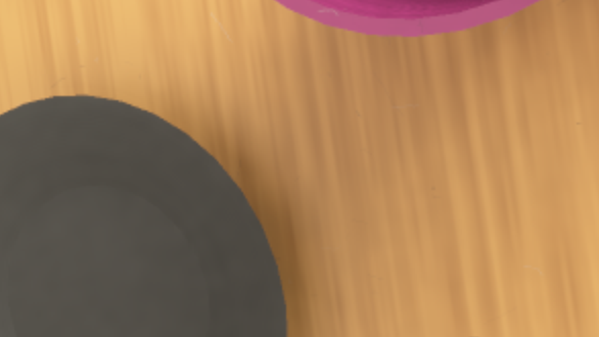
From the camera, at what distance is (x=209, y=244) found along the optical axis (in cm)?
28.8

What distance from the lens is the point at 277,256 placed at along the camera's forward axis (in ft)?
0.956

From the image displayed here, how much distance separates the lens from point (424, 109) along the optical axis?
10.69 inches

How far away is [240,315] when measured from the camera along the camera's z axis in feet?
0.936

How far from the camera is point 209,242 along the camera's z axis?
288 mm
